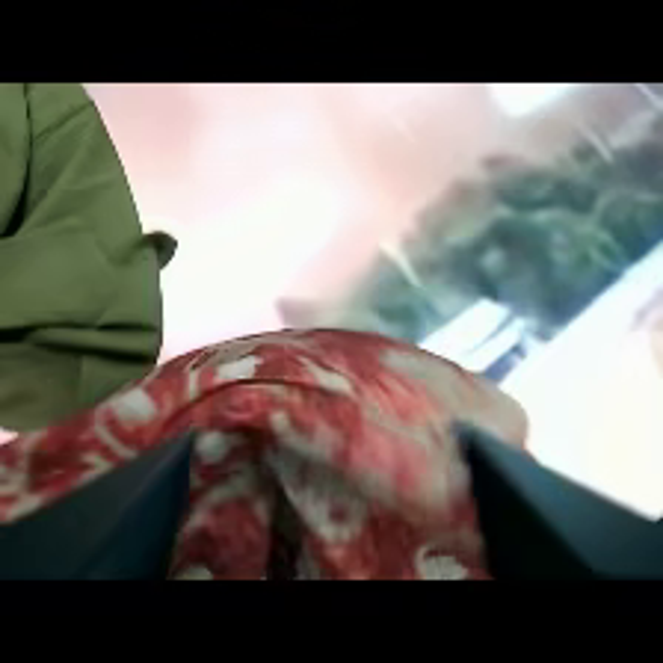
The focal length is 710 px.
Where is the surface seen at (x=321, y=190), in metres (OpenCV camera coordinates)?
(0.008, -0.104, 0.488)

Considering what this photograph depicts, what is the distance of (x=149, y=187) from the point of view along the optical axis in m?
0.472

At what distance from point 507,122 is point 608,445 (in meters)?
0.241

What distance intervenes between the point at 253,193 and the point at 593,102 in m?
0.271

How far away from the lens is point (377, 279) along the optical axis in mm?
475

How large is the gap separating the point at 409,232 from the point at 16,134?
26.3 centimetres

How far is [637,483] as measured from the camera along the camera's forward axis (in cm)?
45.9

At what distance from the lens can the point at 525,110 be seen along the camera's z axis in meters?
0.527

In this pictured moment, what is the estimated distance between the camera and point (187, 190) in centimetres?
47.4

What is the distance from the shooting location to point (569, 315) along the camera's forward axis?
48.6 cm

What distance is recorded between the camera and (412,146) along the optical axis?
1.660 ft

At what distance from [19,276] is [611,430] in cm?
39.0

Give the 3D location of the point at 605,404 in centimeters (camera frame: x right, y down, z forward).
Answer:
(19.6, 4.1, 47.1)

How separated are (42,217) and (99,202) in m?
0.036

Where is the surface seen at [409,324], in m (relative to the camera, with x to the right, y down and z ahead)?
(0.066, -0.012, 0.469)

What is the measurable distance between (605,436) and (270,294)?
23.8 centimetres

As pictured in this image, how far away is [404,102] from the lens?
0.515 metres

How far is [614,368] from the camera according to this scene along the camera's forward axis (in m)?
0.479
